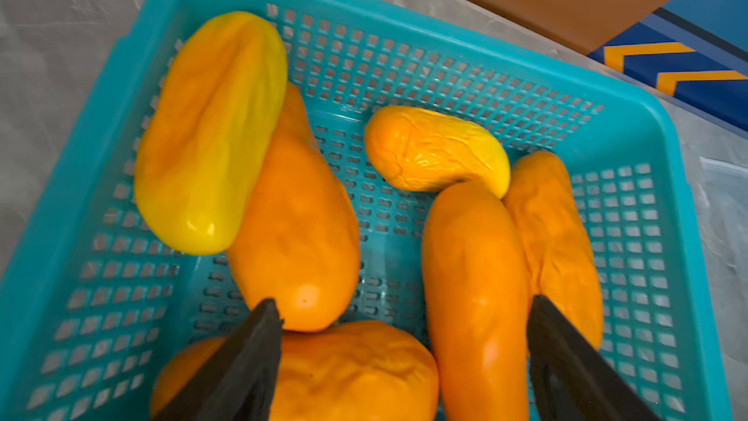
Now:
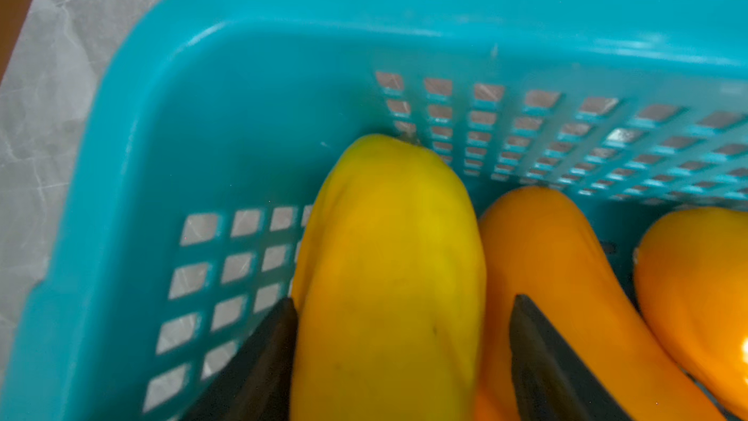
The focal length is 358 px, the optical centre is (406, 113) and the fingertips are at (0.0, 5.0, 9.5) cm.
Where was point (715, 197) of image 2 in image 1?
[393, 99]
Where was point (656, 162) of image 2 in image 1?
[366, 69]
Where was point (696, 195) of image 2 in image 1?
[388, 97]
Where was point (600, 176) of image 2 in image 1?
[351, 85]
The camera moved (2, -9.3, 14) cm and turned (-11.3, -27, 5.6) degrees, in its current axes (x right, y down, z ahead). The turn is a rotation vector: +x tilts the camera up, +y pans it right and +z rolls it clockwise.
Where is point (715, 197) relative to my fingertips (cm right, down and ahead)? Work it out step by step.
Match in image 1: (393, 99)
Lens distortion: small
With the camera's turn undone = (393, 99) rotated by (11.3, 27, -5.6) degrees = (570, 13)
Parallax in y = 13 - 197 = -184 px
Pixels from centre = 13 - 113 = -100 px
Depth = (focal length * move down - pixels from centre * move ahead) / parallax = (358 * (-9.3) - (-100) * 14) / (-184) = (-3329.4 - (-1400)) / (-184) = -1929.4 / (-184) = 10.5 cm
Right of the camera ≈ 9.1 cm
Down from the camera ≈ 2.3 cm
Offset = (right, down, depth) - fingertips = (9.1, 2.3, 10.5) - (0.0, 5.0, 9.5) = (9.1, -2.7, 1.0) cm
Between the fingers? no
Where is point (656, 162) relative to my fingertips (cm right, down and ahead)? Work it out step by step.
Match in image 1: (366, 69)
Lens distortion: small
With the camera's turn undone = (366, 69) rotated by (11.3, 27, -5.6) degrees = (535, -16)
Parallax in y = -16 - 162 = -178 px
Pixels from centre = -16 - 113 = -129 px
Depth = (focal length * move down - pixels from centre * move ahead) / parallax = (358 * (-9.3) - (-129) * 14) / (-178) = (-3329.4 - (-1806)) / (-178) = -1523.4 / (-178) = 8.6 cm
Right of the camera = (x - centre x) * depth / focal length = (656 - 406) * 8.6 / 358 = 6.0 cm
Down from the camera = (y - centre y) * depth / focal length = (162 - 113) * 8.6 / 358 = 1.2 cm
Offset = (right, down, depth) - fingertips = (6.0, 1.2, 8.6) - (0.0, 5.0, 9.5) = (6.0, -3.8, -0.9) cm
Between the fingers? no
